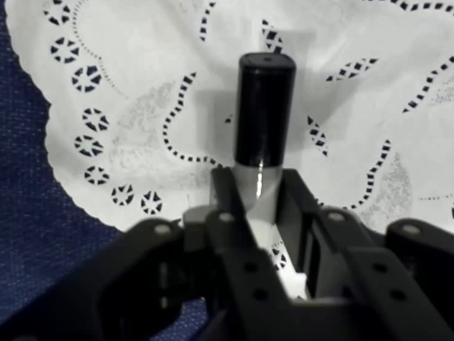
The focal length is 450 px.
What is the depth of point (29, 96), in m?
0.202
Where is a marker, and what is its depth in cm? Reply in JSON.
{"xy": [267, 69], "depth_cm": 14.7}
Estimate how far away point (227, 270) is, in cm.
9.6
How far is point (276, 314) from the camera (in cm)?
8.2
